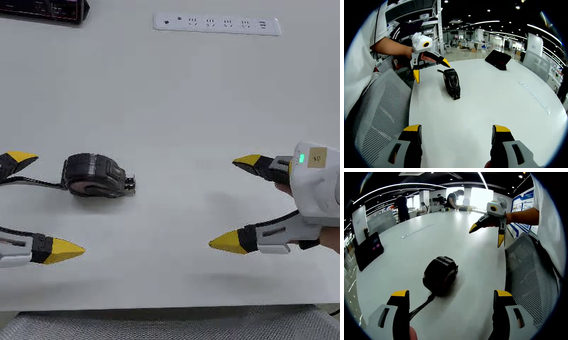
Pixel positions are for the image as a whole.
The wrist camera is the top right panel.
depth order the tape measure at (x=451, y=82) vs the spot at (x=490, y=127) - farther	The tape measure at (x=451, y=82).
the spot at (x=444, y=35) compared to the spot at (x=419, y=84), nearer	The spot at (x=419, y=84).
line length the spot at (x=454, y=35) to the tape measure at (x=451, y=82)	5.670 m.
